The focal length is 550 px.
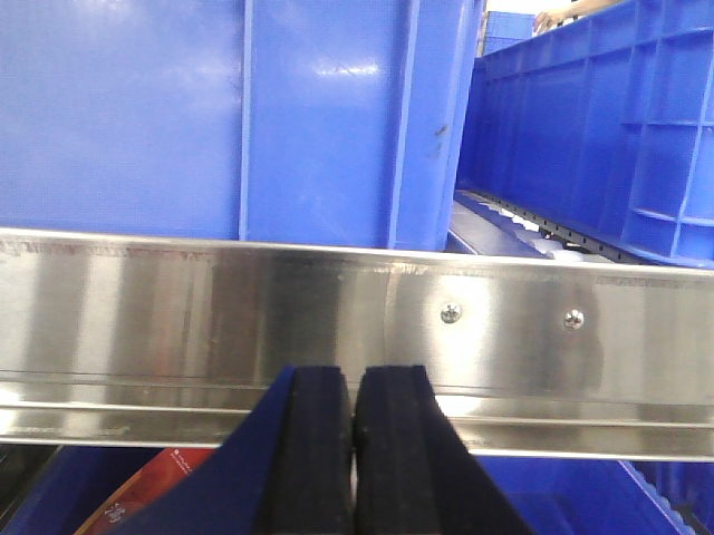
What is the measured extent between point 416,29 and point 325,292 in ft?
0.40

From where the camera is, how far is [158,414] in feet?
0.83

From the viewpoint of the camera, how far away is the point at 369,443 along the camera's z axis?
0.09 metres

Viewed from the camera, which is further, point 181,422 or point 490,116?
point 490,116

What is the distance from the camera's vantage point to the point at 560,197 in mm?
449

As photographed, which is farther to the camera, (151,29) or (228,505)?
(151,29)

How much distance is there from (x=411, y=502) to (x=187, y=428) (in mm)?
208

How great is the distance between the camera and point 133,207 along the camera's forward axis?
0.25 meters

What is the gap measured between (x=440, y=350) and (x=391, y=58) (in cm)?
13.3

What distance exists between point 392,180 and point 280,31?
0.260 ft

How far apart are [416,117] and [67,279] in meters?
0.17

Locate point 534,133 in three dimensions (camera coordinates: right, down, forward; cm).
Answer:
(17.7, -10.2, 51.8)

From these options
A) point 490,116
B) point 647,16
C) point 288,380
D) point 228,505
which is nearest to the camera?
point 228,505

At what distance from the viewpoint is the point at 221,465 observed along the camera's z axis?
7.8 centimetres

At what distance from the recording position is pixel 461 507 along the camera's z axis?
0.07m

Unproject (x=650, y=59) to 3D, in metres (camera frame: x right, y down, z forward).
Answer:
(0.183, -0.109, 0.333)

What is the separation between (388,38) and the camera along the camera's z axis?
0.764ft

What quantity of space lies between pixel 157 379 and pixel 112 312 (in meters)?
0.04

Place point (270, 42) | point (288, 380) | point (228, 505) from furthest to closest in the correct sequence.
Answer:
point (270, 42) > point (288, 380) > point (228, 505)

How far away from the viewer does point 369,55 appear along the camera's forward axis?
0.23m

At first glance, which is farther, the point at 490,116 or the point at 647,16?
the point at 490,116

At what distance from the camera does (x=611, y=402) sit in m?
0.27

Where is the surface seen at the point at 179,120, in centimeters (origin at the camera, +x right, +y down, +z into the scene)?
(-7.2, -5.2, 23.9)
